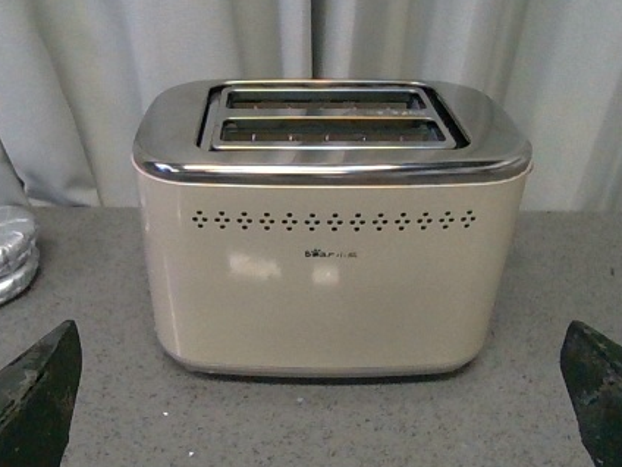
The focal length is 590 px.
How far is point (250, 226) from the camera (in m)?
0.354
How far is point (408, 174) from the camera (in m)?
0.333
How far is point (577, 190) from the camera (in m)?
0.623
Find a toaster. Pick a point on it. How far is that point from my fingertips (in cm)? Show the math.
Where the fingertips would meet: pixel (307, 336), depth ~ 10.0 cm
Toaster: pixel (330, 219), depth ~ 34.8 cm
Forward = object depth - fingertip depth = 34.8 - 10.0 = 24.8 cm
Right of the fingertips ~ 3.3 cm
Down from the fingertips ~ -1.4 cm
Total distance = sqrt(forward**2 + right**2 + down**2) = sqrt(24.8**2 + 3.3**2 + (-1.4)**2) = 25.1 cm
